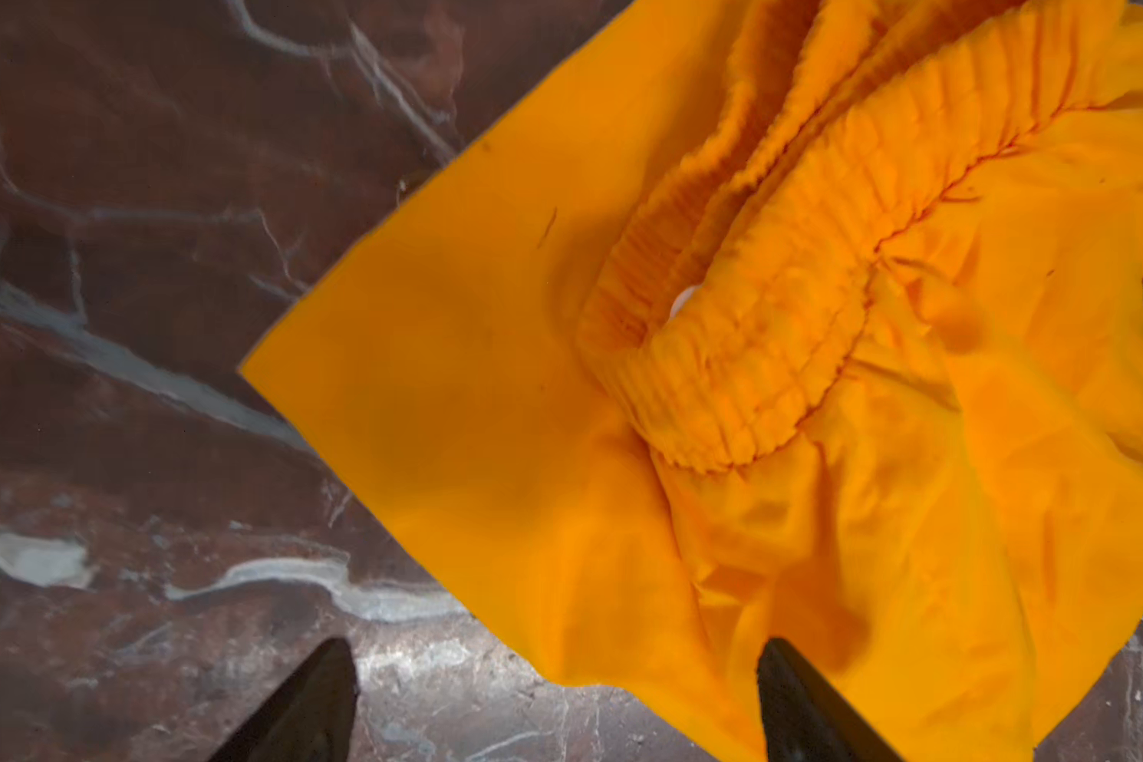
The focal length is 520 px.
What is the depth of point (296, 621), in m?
0.150
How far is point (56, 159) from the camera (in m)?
0.131
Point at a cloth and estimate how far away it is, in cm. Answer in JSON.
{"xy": [900, 463], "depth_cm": 13.9}
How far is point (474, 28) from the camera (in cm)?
15.6
